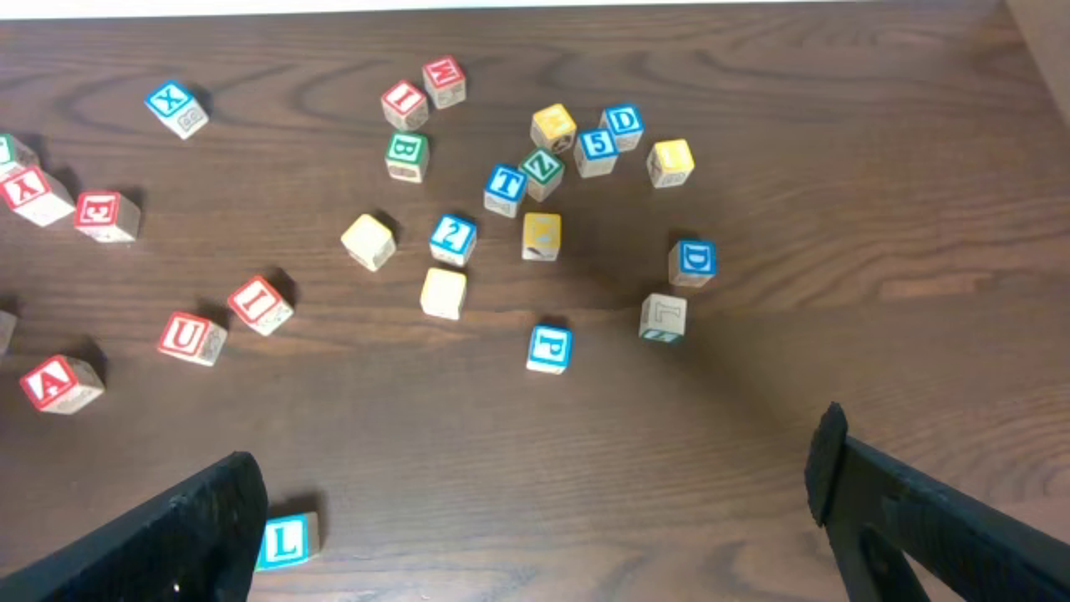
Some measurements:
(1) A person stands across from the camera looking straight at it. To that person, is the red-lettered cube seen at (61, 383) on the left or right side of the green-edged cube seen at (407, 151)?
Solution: right
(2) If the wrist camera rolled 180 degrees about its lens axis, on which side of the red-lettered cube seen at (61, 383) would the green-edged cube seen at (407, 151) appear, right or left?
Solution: left
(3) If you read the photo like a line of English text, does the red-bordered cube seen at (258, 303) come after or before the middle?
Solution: before
